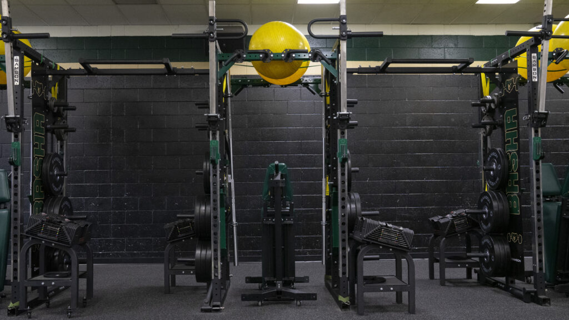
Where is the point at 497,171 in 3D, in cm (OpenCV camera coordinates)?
(243, 14, 477)

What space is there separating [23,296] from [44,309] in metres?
0.32

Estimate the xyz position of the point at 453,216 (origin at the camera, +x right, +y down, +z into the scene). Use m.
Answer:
(2.12, 0.71, 5.24)

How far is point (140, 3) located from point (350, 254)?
15.1 ft

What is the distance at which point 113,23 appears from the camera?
675cm

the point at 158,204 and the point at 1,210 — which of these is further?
the point at 158,204

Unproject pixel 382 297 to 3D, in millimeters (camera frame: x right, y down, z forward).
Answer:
(1057, 1491, 4527)

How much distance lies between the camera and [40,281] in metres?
3.92

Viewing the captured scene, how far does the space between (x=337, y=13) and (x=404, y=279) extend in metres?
4.05

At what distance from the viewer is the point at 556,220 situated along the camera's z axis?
4594 millimetres

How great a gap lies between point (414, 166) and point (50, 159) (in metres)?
5.21

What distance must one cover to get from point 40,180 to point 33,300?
4.23ft

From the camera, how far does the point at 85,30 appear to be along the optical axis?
268 inches

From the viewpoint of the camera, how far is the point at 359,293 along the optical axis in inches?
153

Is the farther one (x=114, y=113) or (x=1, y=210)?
(x=114, y=113)

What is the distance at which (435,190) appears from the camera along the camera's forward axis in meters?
6.82

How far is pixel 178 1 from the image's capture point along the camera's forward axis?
19.5 feet

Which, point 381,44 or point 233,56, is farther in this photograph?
point 381,44

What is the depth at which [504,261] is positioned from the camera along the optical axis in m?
4.58

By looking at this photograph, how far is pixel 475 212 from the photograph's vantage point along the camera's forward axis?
483 centimetres

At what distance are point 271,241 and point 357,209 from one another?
3.24ft
